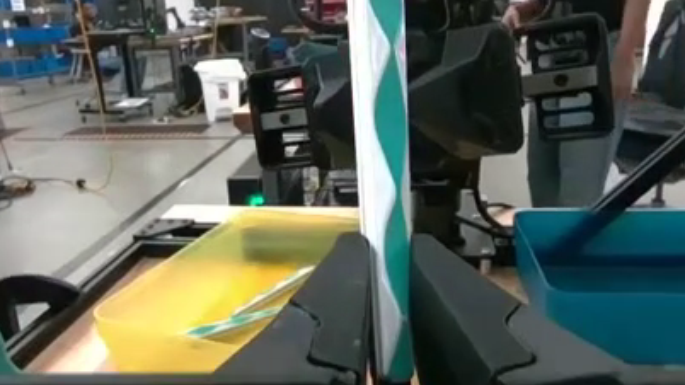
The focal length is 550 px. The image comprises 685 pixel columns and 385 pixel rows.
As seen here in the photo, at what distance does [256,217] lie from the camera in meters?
0.666

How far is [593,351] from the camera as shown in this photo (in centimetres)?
6.4

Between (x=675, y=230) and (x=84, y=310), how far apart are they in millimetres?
623

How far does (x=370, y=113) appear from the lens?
90 mm

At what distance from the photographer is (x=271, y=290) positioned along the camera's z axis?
0.588 m

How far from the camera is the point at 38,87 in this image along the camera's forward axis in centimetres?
554.3

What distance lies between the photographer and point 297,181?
2226 mm

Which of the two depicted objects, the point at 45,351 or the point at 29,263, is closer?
the point at 45,351

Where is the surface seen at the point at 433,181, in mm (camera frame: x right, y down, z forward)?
(105, -14, 638)

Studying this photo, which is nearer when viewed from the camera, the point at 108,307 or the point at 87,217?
the point at 108,307

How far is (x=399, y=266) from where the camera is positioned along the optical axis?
0.309ft

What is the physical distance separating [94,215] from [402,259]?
3.417m

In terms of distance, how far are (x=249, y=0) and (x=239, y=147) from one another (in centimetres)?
162.9

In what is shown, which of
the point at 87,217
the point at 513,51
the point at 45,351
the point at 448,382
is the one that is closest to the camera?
the point at 448,382

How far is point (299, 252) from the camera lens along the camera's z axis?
25.83 inches

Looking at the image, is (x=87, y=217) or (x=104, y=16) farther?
(x=104, y=16)

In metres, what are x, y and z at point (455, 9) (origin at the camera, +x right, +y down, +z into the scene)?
(0.061, -0.098, 0.291)

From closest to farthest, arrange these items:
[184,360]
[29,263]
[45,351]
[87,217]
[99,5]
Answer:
[184,360]
[45,351]
[29,263]
[87,217]
[99,5]

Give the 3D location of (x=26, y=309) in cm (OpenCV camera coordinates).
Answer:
(-31.7, 11.6, 55.5)

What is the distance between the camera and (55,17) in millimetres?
5216

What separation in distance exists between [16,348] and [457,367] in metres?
0.523

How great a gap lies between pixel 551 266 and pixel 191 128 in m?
4.773

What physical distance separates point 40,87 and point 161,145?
6.235 feet
